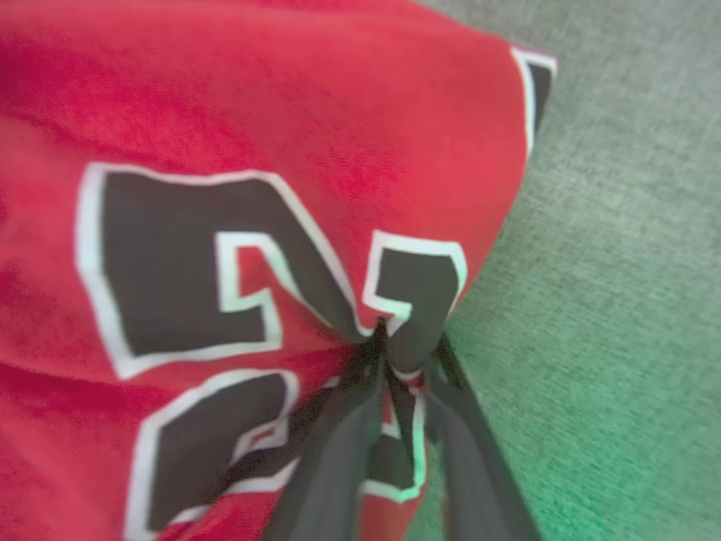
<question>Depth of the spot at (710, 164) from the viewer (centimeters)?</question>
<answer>5.8 centimeters</answer>
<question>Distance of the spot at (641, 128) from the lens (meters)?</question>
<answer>0.061 meters</answer>
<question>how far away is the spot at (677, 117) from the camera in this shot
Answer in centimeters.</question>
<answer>5.8 centimeters</answer>
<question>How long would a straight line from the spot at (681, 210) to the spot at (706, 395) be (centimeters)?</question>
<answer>3.7 centimeters</answer>
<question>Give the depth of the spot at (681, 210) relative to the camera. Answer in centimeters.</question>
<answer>6.1 centimeters</answer>
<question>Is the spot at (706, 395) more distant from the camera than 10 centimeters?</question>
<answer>No</answer>
